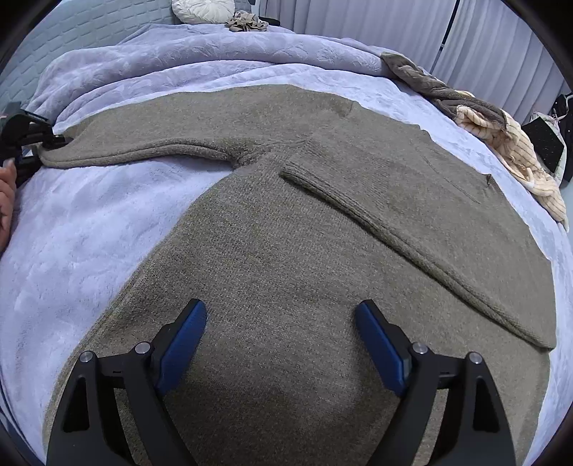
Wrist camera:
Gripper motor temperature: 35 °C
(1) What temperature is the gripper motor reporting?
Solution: The gripper motor is reporting 35 °C.
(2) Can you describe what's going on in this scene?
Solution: A greyish-olive knit garment lies on a bed with a pale lilac cover, with one sleeve stretched out to the left where a hand-held black tool grips its end. Black gripper jaws with blue pads reach in from the bottom of the view. Grey curtains hang in the background, and some other cloth lies at the far edge of the bed.
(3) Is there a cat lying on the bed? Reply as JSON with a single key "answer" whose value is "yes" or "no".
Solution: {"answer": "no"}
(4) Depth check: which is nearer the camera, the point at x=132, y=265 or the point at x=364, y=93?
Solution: point at x=132, y=265
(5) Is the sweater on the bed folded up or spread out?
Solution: The sweater is mostly spread out on the bed, with one sleeve stretched out and another lying across its body.
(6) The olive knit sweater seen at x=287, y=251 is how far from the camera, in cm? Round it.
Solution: 12
